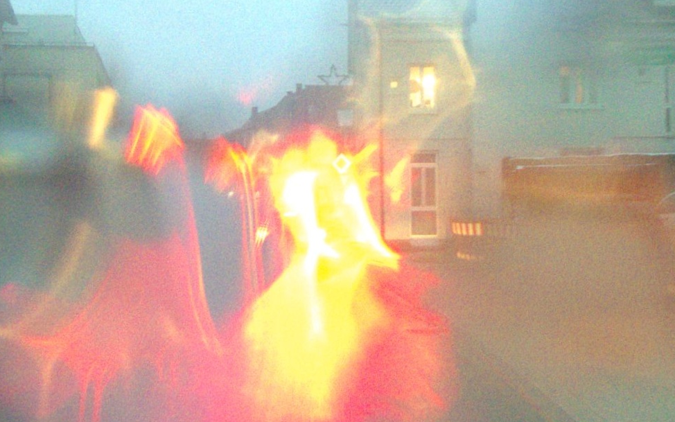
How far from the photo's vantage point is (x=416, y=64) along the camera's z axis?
1385 inches

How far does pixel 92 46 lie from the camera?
73.8 meters

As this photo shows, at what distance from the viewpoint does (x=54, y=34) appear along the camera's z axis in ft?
250

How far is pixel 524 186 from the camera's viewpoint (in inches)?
1094

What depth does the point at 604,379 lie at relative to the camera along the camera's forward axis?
9.26 metres

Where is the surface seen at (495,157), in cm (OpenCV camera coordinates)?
(488, -157, 3442)

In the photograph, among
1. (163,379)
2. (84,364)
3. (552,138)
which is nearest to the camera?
(163,379)

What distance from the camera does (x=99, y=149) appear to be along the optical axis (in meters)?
73.9

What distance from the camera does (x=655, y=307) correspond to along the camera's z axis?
50.6 ft

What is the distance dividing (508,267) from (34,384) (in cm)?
1519

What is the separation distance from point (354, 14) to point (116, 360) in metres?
33.4

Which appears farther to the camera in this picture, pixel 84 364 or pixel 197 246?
pixel 197 246

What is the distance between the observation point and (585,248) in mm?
18785

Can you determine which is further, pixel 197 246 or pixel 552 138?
pixel 197 246

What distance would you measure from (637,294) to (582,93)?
769 inches

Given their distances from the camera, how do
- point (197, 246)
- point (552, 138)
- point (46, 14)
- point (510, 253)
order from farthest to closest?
1. point (46, 14)
2. point (197, 246)
3. point (552, 138)
4. point (510, 253)

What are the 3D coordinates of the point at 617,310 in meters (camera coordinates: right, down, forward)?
(3.84, 1.29, 15.17)

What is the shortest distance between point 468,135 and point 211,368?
25.5 meters

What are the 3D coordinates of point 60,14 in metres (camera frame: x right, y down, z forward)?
(-18.56, -12.54, 76.04)

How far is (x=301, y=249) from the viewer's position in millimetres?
23019

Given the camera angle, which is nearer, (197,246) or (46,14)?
(197,246)

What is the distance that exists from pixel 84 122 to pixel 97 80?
2.74m

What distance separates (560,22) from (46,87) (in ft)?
152
